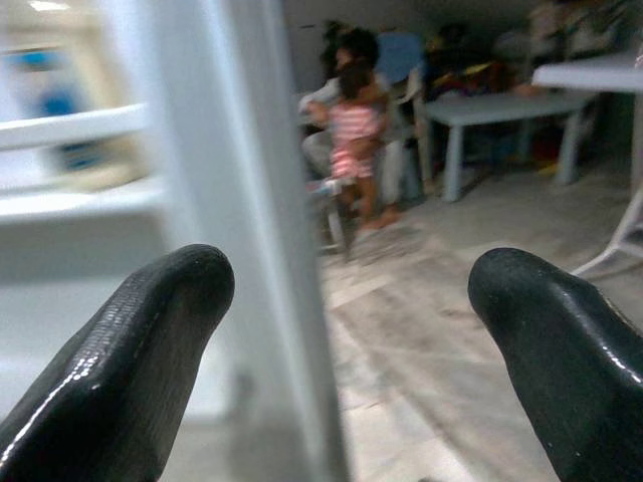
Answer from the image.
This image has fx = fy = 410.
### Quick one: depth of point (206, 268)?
0.088m

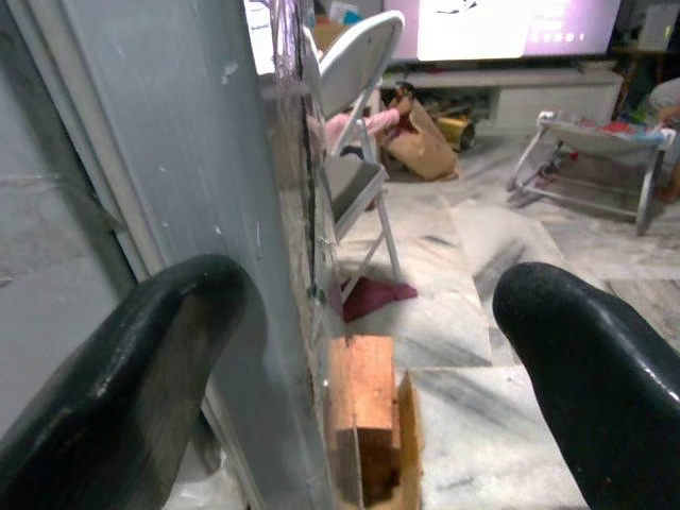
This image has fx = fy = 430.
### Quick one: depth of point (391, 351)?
0.824m

